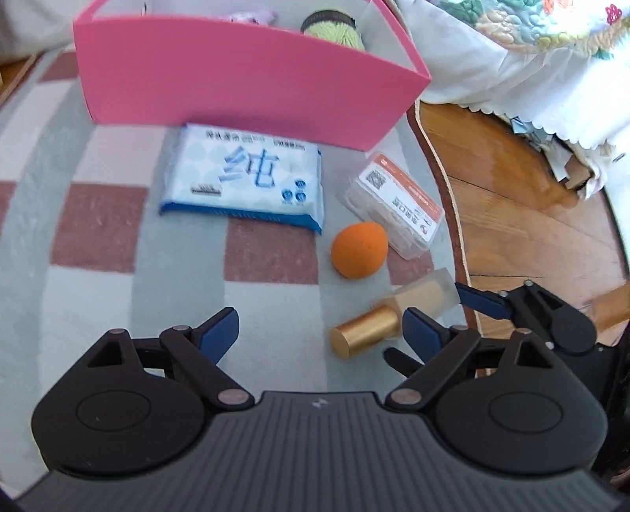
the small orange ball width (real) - 4.1 cm
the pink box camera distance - 15.8 cm
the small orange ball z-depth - 20.1 cm
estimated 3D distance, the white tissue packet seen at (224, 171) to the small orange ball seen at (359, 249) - 11.1 cm
